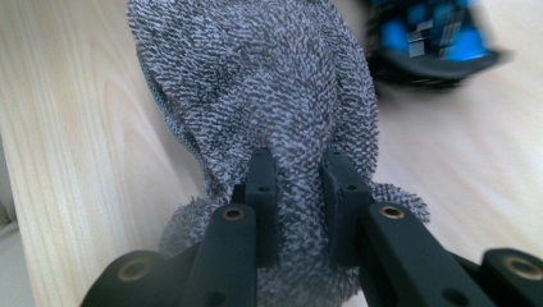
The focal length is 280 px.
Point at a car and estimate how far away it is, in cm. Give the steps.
Position in the image: (434, 39)
Endpoints: (368, 44), (484, 44)
Apparent size = 484 − 368 = 116 px
Physical size ≈ 6.3 cm
Distance from the camera = focal length × physical size ÷ apparent size = 280 × 6.3 ÷ 116 = 15.2 cm
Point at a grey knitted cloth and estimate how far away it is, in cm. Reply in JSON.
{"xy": [269, 82], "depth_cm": 10.6}
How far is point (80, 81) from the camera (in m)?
0.192
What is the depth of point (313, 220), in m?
0.084
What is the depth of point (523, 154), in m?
0.161
